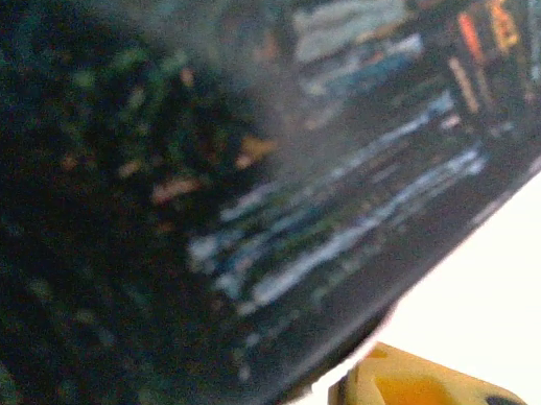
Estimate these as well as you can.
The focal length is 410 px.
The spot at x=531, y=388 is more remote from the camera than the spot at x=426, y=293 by 28 mm.
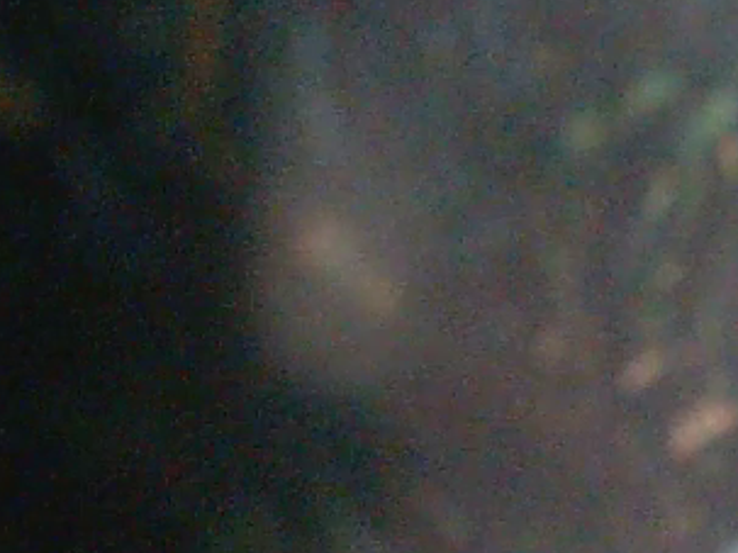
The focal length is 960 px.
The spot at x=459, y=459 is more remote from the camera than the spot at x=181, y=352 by 27 mm.
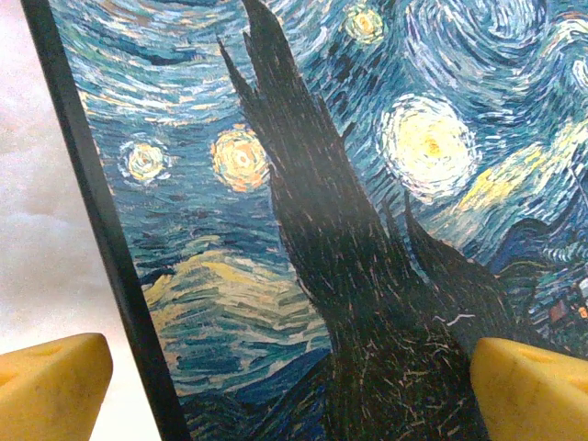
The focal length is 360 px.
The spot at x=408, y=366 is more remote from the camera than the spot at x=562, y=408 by 36 mm.
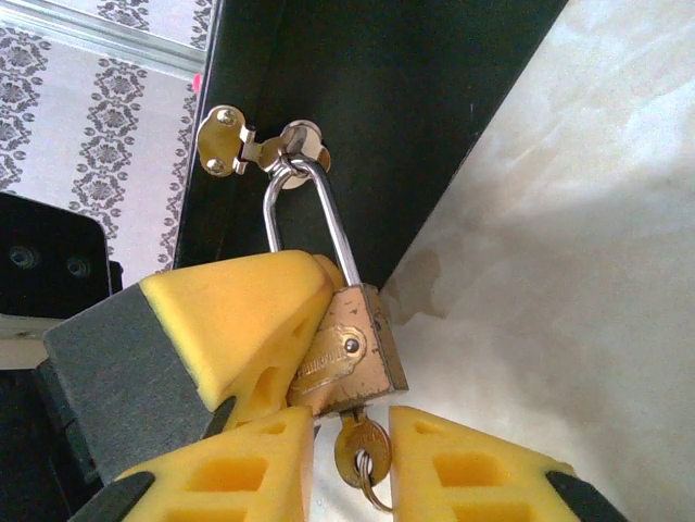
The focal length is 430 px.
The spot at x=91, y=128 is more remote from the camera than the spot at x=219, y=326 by 568 mm.
